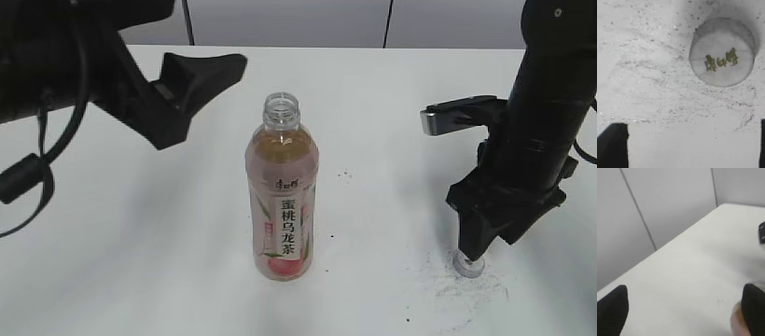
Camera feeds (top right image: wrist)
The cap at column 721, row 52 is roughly 1 inch across.
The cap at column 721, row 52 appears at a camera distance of 6 inches.
